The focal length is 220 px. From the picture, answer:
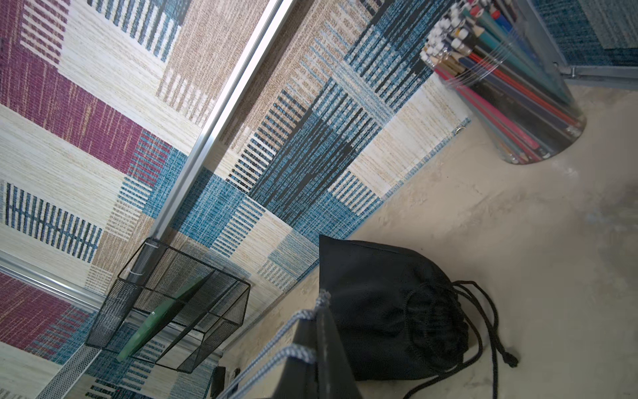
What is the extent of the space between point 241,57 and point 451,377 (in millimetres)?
511

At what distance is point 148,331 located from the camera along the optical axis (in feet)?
1.880

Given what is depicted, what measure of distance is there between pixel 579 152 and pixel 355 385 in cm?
36.2

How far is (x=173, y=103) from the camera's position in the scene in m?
0.461

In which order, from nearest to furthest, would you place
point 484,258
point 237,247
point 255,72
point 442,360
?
point 442,360, point 484,258, point 255,72, point 237,247

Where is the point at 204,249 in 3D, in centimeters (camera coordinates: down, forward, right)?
(14.3, 65.6, -32.5)

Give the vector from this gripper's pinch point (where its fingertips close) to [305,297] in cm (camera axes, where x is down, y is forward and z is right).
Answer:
(18.5, 47.1, -2.5)

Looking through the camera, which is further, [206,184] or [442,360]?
[206,184]

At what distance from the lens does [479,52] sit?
22.4cm

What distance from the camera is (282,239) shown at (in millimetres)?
628

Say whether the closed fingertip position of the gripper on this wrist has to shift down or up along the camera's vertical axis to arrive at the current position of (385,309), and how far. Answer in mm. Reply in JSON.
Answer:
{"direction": "down", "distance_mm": 75}

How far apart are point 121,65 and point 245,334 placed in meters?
0.755

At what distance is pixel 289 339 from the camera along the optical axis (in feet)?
1.660

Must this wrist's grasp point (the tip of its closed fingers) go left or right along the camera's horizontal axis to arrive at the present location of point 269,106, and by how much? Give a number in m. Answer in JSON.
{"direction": "left", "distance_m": 0.095}

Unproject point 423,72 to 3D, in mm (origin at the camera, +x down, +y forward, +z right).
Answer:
(-220, 423, 204)

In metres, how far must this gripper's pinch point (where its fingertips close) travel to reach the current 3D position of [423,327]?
0.182

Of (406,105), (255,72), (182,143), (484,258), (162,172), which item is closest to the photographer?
(484,258)

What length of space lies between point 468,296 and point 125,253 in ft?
2.776

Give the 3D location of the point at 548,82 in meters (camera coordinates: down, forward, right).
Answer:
(-0.115, 0.240, 0.251)

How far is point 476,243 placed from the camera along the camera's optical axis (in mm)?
292

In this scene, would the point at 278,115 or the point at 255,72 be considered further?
the point at 278,115

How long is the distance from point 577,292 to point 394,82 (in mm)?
378

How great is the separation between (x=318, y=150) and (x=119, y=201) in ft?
1.734

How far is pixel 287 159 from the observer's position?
0.519 m

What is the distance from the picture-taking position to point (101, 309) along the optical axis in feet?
1.809

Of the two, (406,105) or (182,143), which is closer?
(406,105)

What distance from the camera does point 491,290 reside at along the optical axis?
248mm
